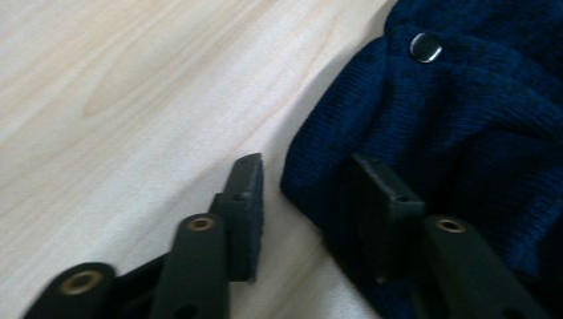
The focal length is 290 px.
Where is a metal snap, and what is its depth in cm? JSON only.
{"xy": [426, 45], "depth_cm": 10.3}
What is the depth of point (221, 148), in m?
0.117
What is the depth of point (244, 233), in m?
0.072
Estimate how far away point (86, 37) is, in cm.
12.1
